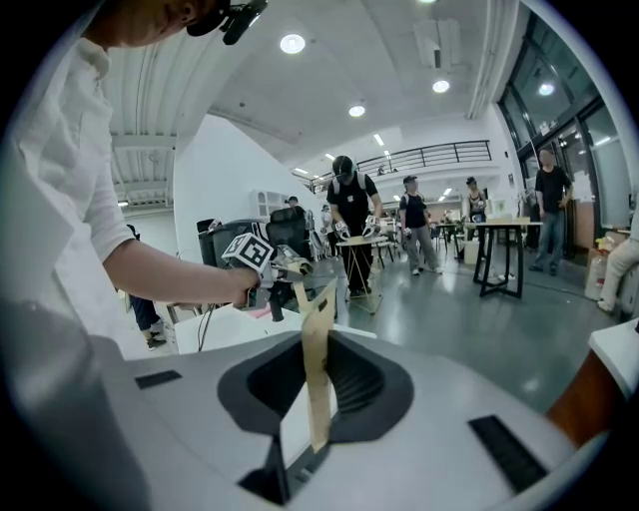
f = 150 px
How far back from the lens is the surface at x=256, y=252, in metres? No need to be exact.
0.30
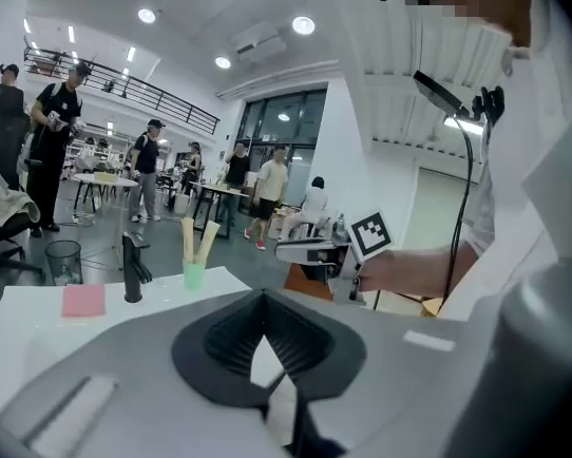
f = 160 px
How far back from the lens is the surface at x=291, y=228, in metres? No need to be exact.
3.06
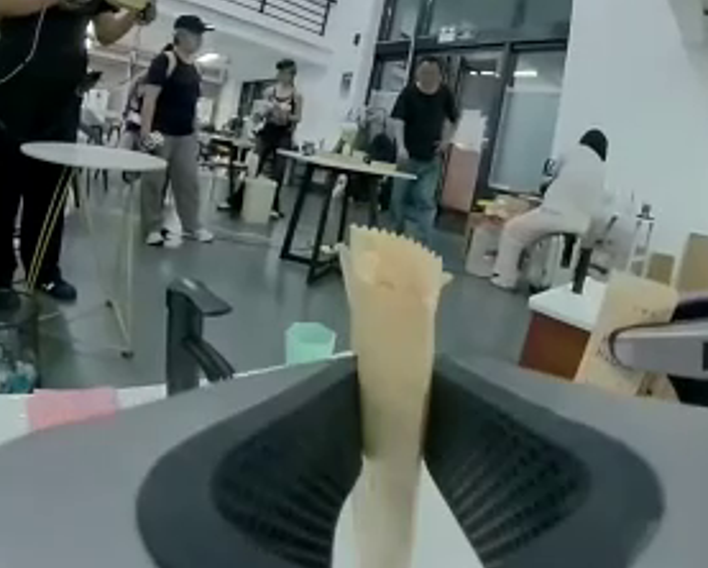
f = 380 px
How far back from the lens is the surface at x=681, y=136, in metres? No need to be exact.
2.48
